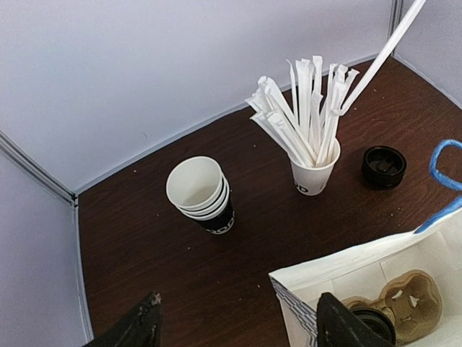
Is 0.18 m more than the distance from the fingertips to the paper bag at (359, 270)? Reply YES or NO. NO
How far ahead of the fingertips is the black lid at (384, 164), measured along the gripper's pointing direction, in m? 0.338
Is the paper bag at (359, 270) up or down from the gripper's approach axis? down
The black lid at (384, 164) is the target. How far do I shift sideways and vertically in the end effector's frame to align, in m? right by 0.288, then down by 0.058
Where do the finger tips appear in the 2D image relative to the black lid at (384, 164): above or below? below
